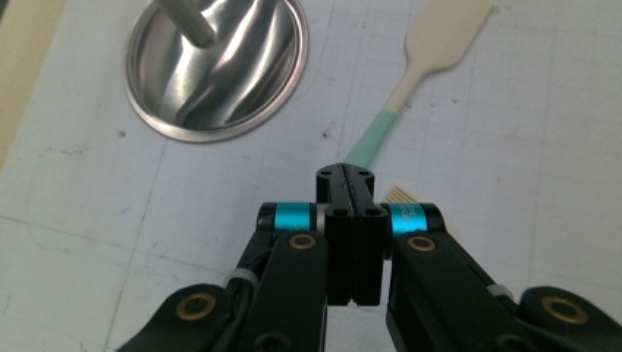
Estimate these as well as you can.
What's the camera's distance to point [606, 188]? It's 18.9 centimetres away.
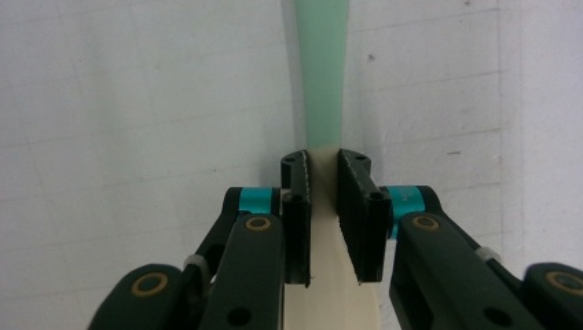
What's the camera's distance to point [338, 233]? It's 9.4 centimetres away.
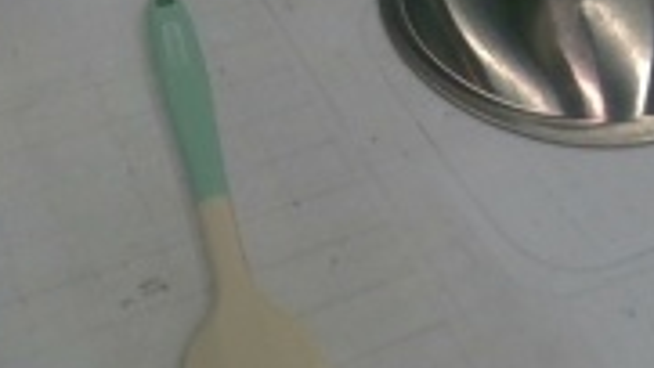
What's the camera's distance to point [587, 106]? It's 29.5 centimetres away.
